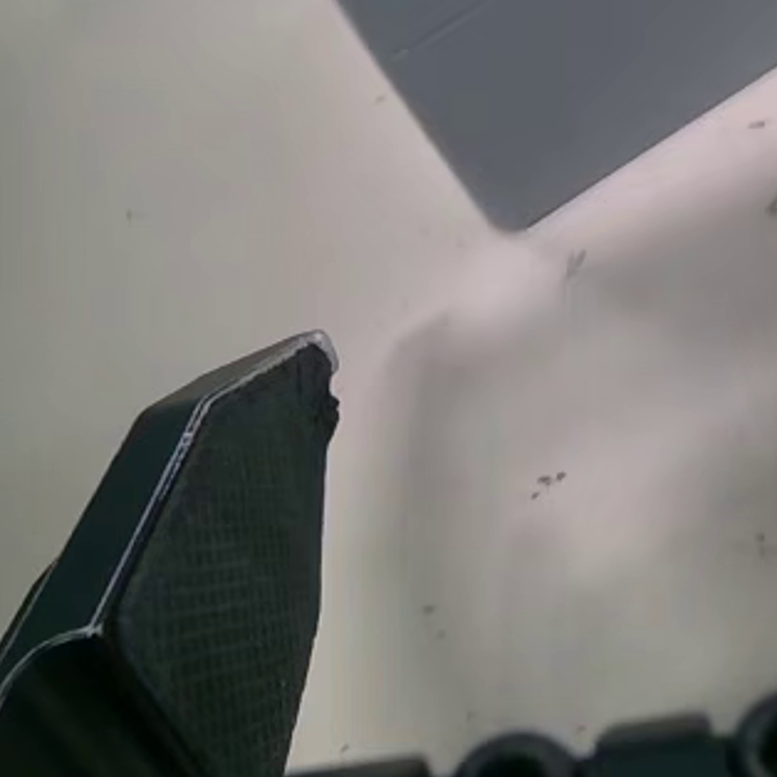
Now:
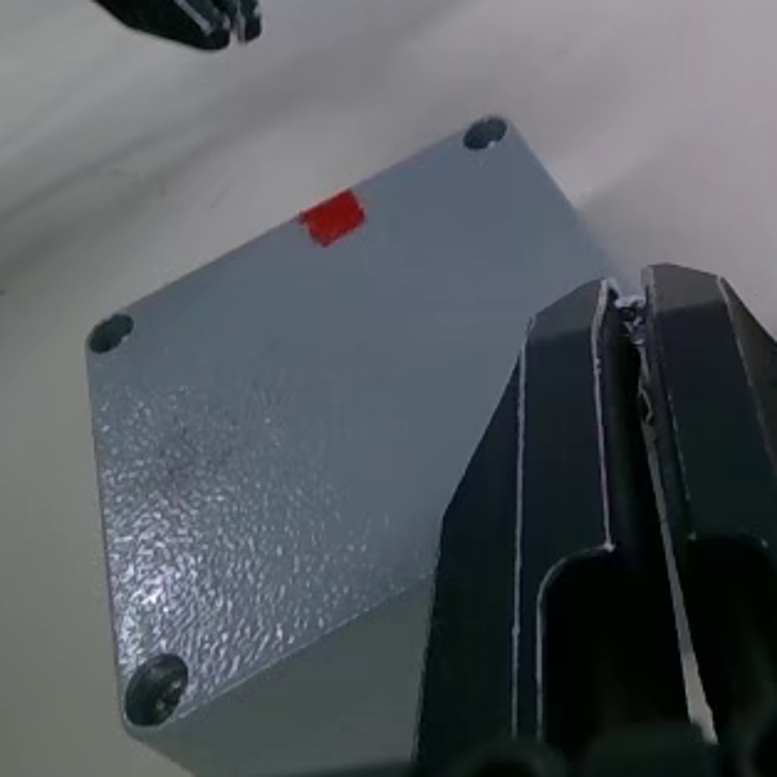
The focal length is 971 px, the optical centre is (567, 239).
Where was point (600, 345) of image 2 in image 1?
on the gripper
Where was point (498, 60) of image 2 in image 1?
out of view
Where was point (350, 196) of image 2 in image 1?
out of view
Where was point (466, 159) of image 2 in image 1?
out of view
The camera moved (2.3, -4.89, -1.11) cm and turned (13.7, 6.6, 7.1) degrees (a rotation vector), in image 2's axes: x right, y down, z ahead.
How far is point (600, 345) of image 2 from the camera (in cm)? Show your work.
In image 1: it moves with the camera, so can't triangulate
Depth by eye ≈ 9.3 cm
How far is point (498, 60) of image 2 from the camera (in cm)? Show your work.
In image 1: out of view, so can't triangulate
Depth by eye ≈ 24.9 cm
